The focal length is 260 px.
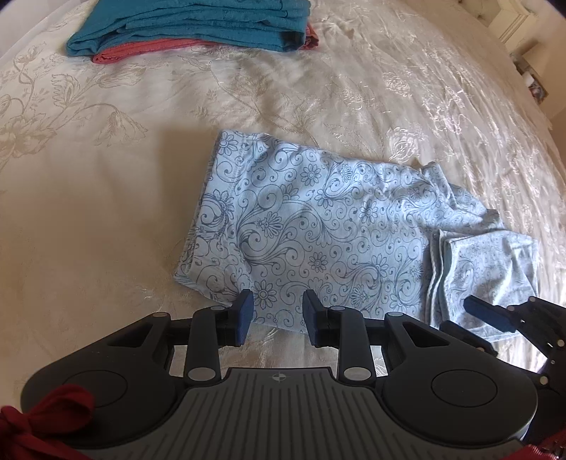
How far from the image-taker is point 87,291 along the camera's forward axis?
0.464 feet

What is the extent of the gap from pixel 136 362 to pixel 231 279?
109 mm

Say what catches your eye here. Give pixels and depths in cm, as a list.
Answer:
- cream embroidered bedspread [88,212]: 15.9 cm

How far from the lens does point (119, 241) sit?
0.531ft

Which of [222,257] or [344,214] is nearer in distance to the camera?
[222,257]

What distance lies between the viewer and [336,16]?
1.200 ft

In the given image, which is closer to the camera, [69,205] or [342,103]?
[69,205]

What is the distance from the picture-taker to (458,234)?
0.795ft

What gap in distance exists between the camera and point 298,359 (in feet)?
0.568

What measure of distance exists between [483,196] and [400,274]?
21.7cm

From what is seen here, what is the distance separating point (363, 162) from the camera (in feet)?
0.723

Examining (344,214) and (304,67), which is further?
(304,67)

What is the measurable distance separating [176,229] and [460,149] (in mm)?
388

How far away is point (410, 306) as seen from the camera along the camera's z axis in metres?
0.209

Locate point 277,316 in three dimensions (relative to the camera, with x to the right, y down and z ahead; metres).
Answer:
(0.000, 0.054, 0.174)

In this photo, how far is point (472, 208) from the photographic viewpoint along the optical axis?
10.36 inches

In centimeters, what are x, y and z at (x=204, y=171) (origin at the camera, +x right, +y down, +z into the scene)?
(-5.9, -5.2, 19.9)

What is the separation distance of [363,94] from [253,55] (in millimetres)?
144
